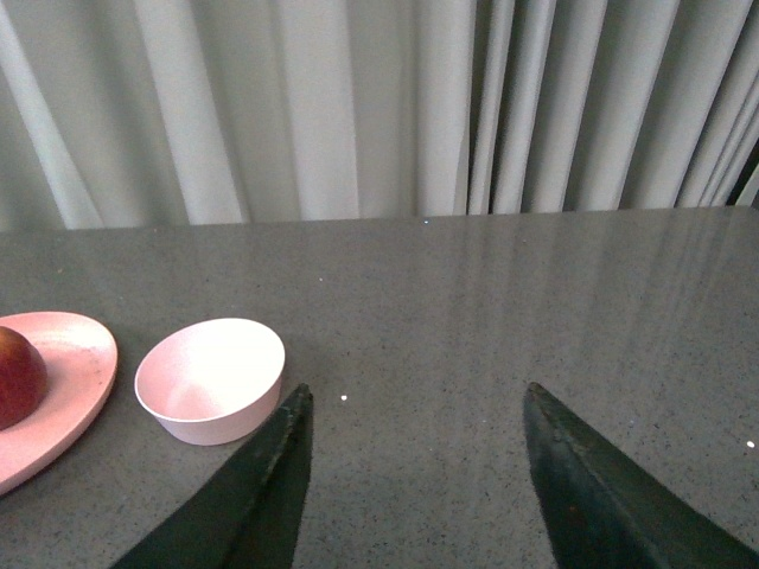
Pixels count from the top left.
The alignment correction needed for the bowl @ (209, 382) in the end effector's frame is 6in left and 8in down.
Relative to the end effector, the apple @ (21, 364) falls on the left.
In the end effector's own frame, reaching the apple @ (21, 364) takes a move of 12in left, 7in down and 9in forward.
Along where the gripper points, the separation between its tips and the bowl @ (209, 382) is 10in.
